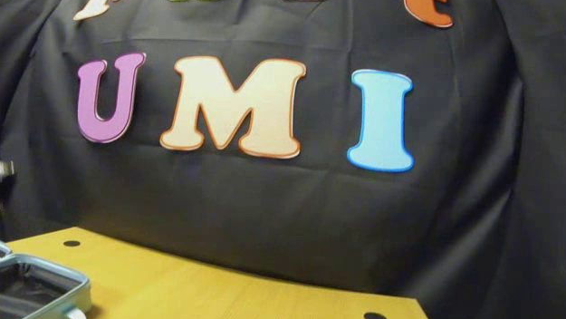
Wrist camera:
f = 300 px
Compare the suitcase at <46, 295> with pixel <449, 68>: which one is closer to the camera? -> Closer: the suitcase at <46, 295>
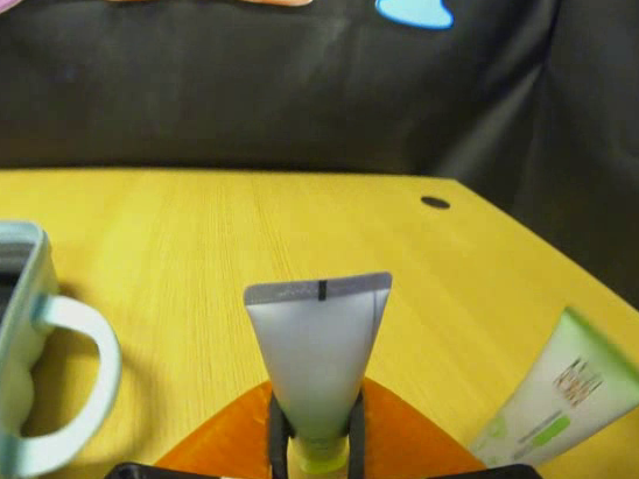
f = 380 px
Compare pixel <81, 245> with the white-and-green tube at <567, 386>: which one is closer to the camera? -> Closer: the white-and-green tube at <567, 386>
